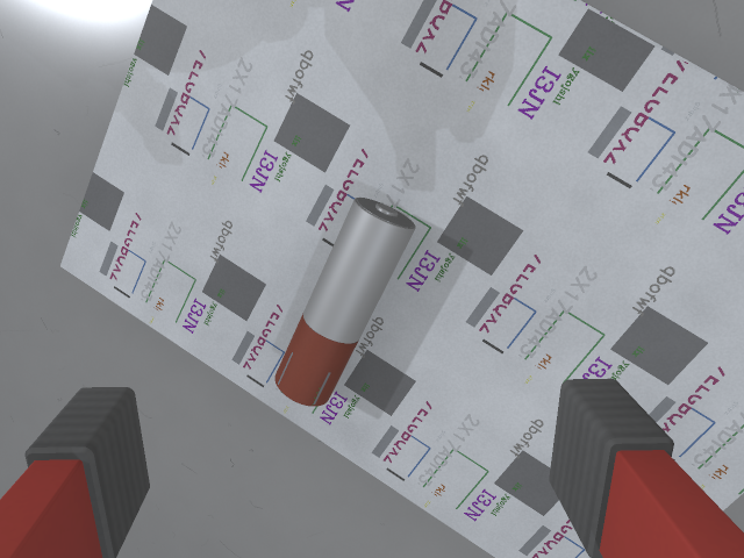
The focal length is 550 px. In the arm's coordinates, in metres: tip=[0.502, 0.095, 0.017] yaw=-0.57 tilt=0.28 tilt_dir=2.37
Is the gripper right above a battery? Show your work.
Battery: at (343, 300)
Going straight down, the gripper lands at: (429, 265)
Offset right in the image ≈ -0.024 m
Offset up in the image ≈ -0.007 m
Image right, in the arm's axes = (cos(yaw), sin(yaw)) = (cos(-0.57), sin(-0.57)) = (0.842, -0.540)
Image up, in the arm's axes = (-sin(yaw), cos(yaw)) = (0.540, 0.842)
Move = offset right × image right + offset up × image up = -0.024 × (0.842, -0.540) + (-0.007) × (0.540, 0.842) = (-0.024, 0.007) m
New position = tip + move = (0.502, 0.095) + (-0.024, 0.007) = (0.478, 0.102) m
Distance to move = √((-0.024)² + 0.007²) = 0.025 m
Lined up (within 0.02 m)? 0.025 ≥ 0.02, so no
